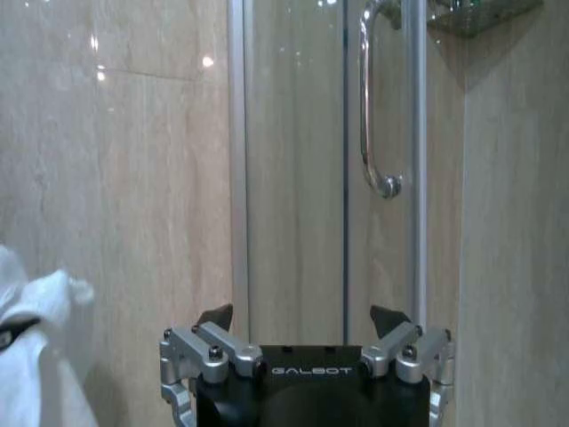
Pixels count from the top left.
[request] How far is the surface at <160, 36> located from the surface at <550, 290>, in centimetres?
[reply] They're about 116.3 centimetres apart.
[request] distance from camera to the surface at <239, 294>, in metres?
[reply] Roughly 0.687 metres from the viewpoint.
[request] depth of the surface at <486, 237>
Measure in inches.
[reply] Roughly 39.8 inches from the viewpoint.
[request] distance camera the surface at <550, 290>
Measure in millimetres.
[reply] It's roughly 848 millimetres from the lens.
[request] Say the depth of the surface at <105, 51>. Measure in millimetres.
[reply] Roughly 569 millimetres from the viewpoint.
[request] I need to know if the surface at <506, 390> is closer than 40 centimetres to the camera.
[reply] no
